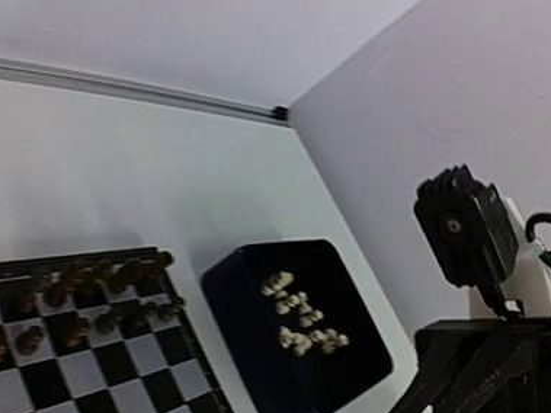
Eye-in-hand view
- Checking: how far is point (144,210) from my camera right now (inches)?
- About 19.2 inches.
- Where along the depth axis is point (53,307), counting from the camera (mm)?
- About 336 millimeters.
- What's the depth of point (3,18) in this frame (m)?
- About 0.419 meters.
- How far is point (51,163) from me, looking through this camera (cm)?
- About 42.7 centimeters.
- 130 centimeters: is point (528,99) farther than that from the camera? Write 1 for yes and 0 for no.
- 0
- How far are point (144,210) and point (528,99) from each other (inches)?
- About 22.2 inches.
